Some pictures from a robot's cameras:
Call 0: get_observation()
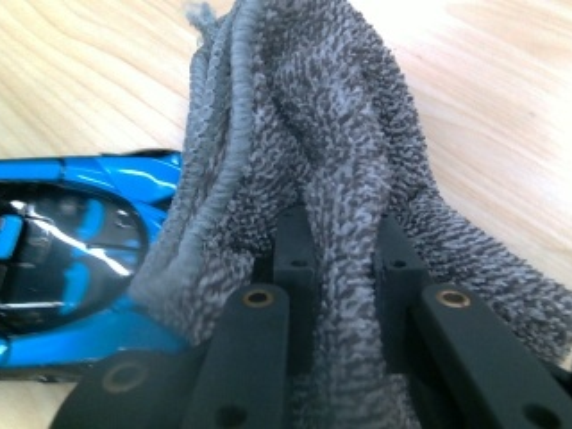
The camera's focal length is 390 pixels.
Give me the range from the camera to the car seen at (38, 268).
The car seen at (38, 268) appears at a camera distance of 101 mm.

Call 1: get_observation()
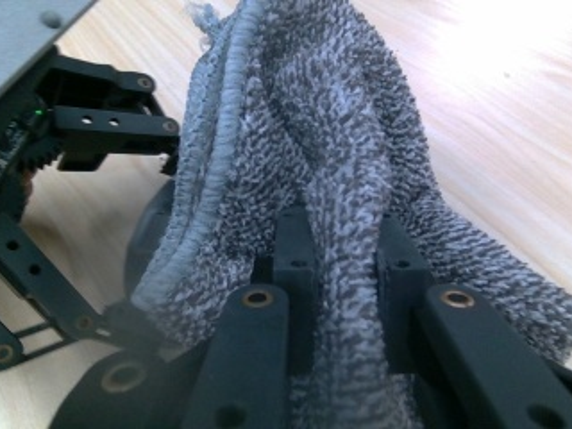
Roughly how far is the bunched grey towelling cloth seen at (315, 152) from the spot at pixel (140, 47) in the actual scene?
As the crow flies, the bunched grey towelling cloth seen at (315, 152) to the spot at pixel (140, 47) is 234 mm.

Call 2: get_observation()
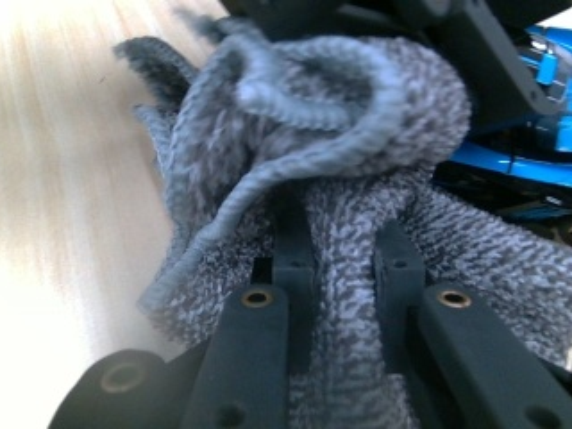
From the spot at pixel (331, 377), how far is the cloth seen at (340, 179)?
The real-world distance between the spot at pixel (331, 377) and the cloth seen at (340, 179) is approximately 40 mm.

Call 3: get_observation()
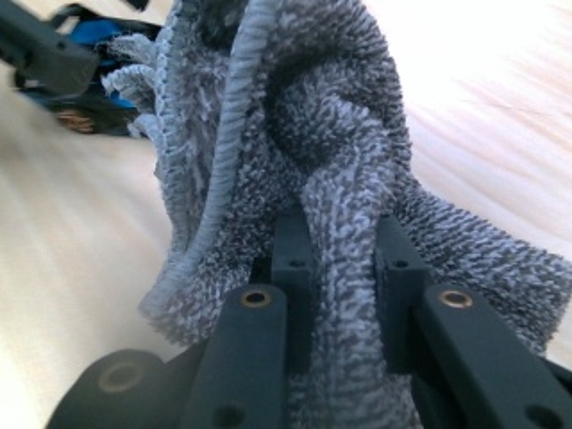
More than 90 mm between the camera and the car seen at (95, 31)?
yes

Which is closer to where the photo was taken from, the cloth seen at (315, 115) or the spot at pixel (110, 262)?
Of the cloth seen at (315, 115) and the spot at pixel (110, 262), the shallower in depth is the cloth seen at (315, 115).

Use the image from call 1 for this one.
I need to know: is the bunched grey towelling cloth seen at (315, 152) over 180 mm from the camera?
no

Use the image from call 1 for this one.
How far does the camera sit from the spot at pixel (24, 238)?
From the lens, the spot at pixel (24, 238) is about 125 mm away.

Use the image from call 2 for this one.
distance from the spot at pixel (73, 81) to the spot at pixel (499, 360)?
The spot at pixel (73, 81) and the spot at pixel (499, 360) sit about 187 mm from each other.

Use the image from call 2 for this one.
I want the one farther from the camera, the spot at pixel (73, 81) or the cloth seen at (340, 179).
In terms of distance to the camera, between the spot at pixel (73, 81) and the cloth seen at (340, 179) the larger belongs to the spot at pixel (73, 81).

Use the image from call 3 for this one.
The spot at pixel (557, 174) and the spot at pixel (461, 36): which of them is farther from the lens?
Of the spot at pixel (557, 174) and the spot at pixel (461, 36), the more remote from the camera is the spot at pixel (461, 36).

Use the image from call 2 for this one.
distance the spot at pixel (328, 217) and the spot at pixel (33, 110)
The estimated distance from the spot at pixel (33, 110) to the spot at pixel (328, 217) is 149 mm.

